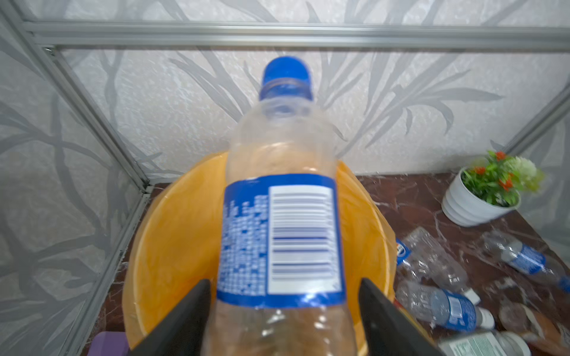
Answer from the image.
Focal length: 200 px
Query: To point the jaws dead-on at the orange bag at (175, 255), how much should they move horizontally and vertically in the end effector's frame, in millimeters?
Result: Move 140 millimeters left and 115 millimeters down.
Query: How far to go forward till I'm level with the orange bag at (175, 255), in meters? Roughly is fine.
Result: Around 0.13 meters forward.
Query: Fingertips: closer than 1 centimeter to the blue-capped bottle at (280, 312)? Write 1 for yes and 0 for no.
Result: 0
